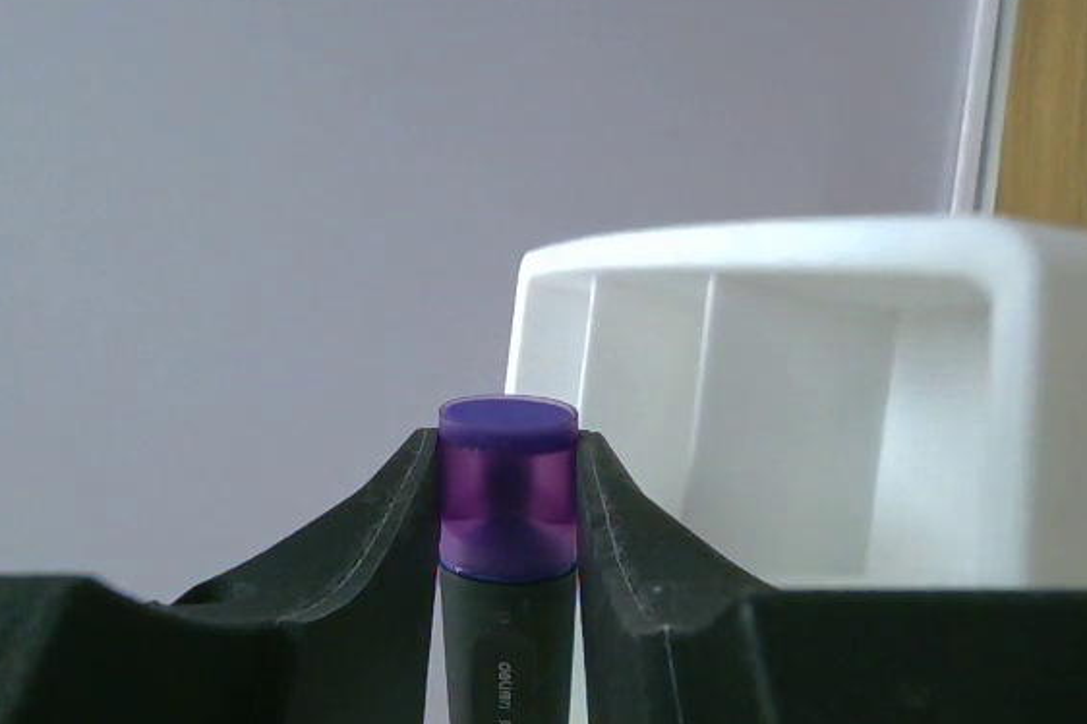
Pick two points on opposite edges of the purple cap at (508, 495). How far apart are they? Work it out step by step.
True size ≈ 3.4 cm
Edge pixels: (508, 395), (508, 581)
Size in the image = 581 - 395 = 186 px
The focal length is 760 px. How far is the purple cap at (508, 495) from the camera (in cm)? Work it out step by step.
Depth = focal length · true size / size in the image = 760 · 3.4 / 186 = 13.9 cm
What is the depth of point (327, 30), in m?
0.351
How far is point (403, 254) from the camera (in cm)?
36.4
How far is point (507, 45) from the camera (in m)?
0.372
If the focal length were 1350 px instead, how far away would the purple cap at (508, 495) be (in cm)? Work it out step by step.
Depth = focal length · true size / size in the image = 1350 · 3.4 / 186 = 24.7 cm
